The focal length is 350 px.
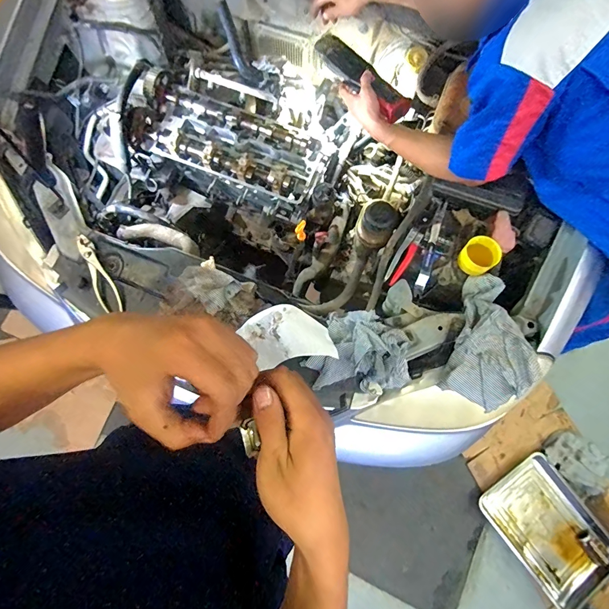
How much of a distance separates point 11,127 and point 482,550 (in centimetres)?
208.4

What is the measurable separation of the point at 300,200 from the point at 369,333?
397 millimetres

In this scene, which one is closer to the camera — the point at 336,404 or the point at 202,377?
the point at 202,377

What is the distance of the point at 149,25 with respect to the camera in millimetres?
940

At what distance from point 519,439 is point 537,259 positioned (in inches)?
41.94

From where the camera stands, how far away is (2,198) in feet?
2.68

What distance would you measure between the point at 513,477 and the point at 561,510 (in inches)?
9.08

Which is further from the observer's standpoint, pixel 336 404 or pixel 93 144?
pixel 93 144

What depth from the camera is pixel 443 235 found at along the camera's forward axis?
2.558 feet

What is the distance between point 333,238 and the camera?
98.0 cm

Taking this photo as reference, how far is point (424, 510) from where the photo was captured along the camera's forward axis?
1.43 m

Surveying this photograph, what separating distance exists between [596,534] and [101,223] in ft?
6.99

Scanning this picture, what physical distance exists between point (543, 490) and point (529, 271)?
1129 millimetres

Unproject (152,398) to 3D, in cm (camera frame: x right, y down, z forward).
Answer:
(-11.3, 6.9, 25.8)

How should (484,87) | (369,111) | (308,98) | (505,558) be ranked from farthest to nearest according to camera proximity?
(505,558) > (308,98) > (369,111) > (484,87)

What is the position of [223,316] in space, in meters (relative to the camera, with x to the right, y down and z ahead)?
(-0.173, 0.025, 0.744)

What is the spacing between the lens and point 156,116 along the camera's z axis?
0.92m

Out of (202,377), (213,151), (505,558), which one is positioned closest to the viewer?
(202,377)

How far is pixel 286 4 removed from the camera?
95.7 cm

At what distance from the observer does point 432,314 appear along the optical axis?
75.6cm

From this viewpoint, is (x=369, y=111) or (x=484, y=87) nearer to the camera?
(x=484, y=87)

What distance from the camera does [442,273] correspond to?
755 millimetres

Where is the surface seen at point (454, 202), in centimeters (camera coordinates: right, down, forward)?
(33.7, -22.8, 78.4)
